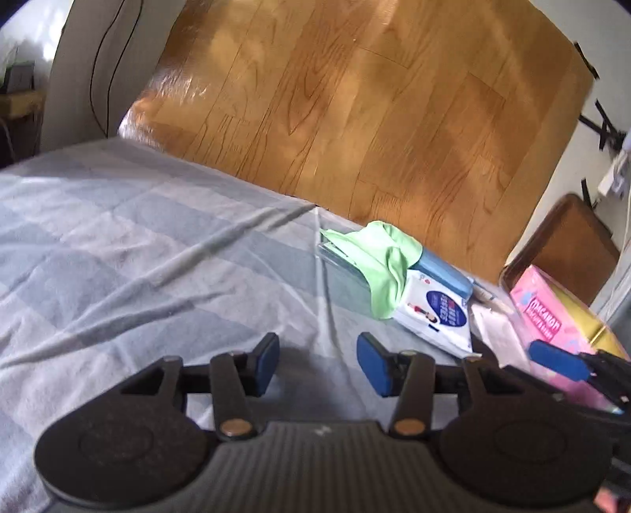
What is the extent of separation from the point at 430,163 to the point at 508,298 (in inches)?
11.39

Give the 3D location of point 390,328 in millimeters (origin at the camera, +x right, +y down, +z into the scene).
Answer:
(57, 47, 240)

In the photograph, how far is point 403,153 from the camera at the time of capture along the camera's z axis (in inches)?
17.83

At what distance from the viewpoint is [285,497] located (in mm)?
41

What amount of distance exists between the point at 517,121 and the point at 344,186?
0.348m

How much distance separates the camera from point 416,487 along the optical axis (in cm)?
4.2

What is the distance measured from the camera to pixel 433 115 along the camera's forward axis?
412 mm

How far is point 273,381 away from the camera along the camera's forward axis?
0.153m

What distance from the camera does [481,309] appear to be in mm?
325

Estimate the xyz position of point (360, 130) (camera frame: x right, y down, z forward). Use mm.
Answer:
(61, -229, 437)

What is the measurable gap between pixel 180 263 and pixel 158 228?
51 millimetres

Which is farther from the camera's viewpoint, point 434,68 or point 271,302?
point 434,68

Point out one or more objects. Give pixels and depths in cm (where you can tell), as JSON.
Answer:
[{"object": "pink pack", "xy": [552, 316], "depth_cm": 33.0}, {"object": "grey checked sheet", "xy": [138, 245], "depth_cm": 19.0}, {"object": "green cloth", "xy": [381, 257], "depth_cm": 27.7}, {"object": "clear box", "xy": [335, 257]}, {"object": "white pack", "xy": [434, 312], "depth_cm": 23.1}, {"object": "blue block", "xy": [446, 276], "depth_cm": 30.7}]

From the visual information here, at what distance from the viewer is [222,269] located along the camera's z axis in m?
0.213

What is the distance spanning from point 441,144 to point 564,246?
1.220 feet

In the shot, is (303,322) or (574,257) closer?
(303,322)

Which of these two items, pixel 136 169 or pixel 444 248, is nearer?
pixel 136 169

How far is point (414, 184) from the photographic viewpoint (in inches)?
18.84
